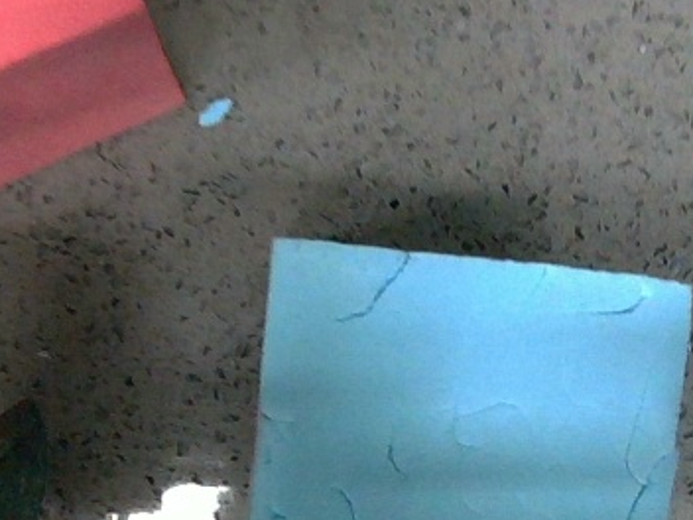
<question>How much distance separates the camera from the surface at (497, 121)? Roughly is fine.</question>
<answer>Roughly 17 centimetres from the viewpoint.</answer>
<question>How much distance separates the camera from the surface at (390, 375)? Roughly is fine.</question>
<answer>Roughly 11 centimetres from the viewpoint.</answer>
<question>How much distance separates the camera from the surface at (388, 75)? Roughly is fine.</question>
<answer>Roughly 17 centimetres from the viewpoint.</answer>
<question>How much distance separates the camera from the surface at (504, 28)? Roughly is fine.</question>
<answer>Roughly 18 centimetres from the viewpoint.</answer>
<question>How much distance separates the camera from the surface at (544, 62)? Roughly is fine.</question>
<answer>Roughly 18 centimetres from the viewpoint.</answer>
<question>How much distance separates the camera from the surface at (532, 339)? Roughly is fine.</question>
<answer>Roughly 11 centimetres from the viewpoint.</answer>
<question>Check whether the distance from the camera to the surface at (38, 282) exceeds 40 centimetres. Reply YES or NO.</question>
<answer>NO</answer>
